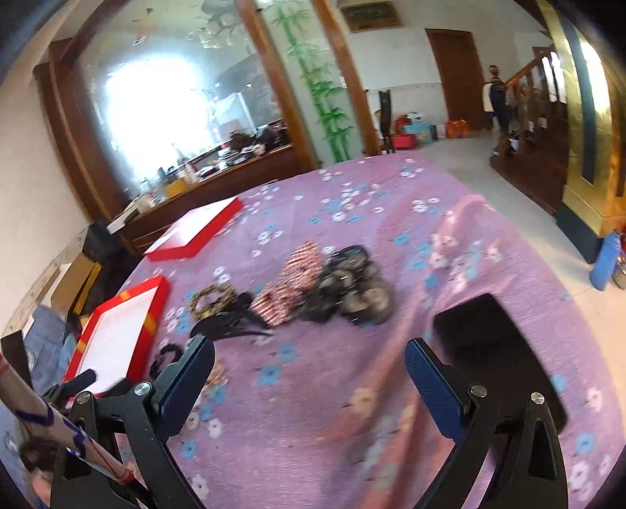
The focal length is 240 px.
1. The plaid scrunchie at (291,286) is further than the black phone at (497,352) by how much (cm)? Format: JSON
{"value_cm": 9.3}
2. Is the spot at (448,101) further away from the camera than the spot at (472,300)? Format: JSON
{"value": true}
3. Please identify which of the spot at (439,391) and the spot at (322,408) is nearest the camera. Format: JSON
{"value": "spot at (439,391)"}
4. distance from camera to the spot at (356,310) (cm)? Format: JSON
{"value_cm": 21.4}
